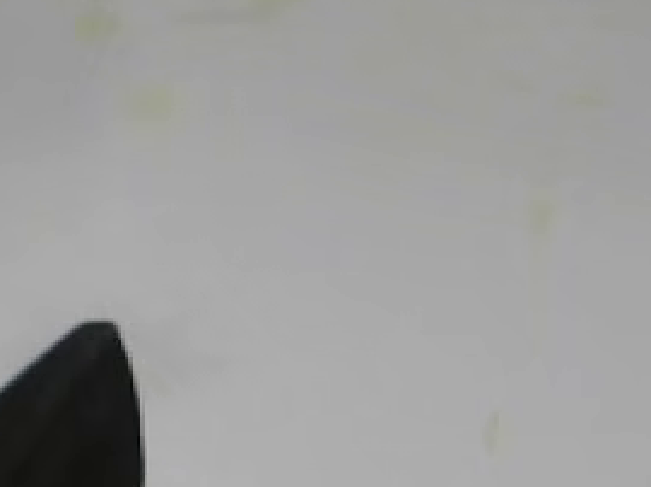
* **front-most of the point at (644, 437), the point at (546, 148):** the point at (644, 437)
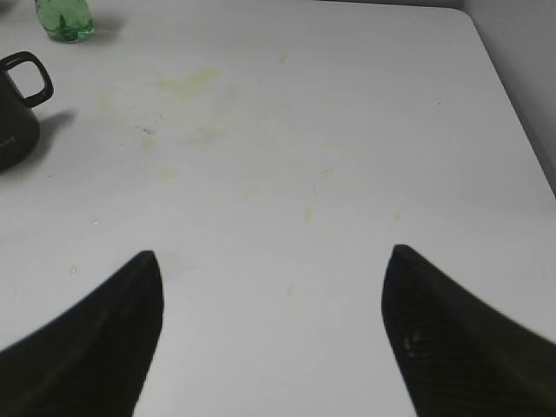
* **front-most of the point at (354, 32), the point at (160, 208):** the point at (160, 208)
